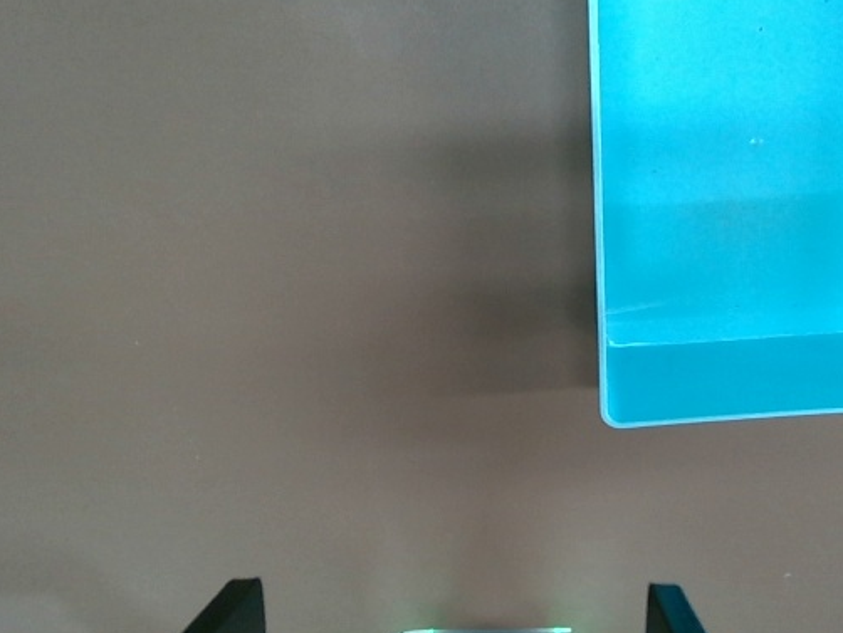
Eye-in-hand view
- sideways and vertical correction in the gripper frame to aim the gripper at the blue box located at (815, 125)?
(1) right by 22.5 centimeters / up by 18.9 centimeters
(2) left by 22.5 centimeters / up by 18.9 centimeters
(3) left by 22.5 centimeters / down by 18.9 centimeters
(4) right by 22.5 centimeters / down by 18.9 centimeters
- (1)
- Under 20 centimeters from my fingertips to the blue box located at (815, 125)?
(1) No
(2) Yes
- (1)
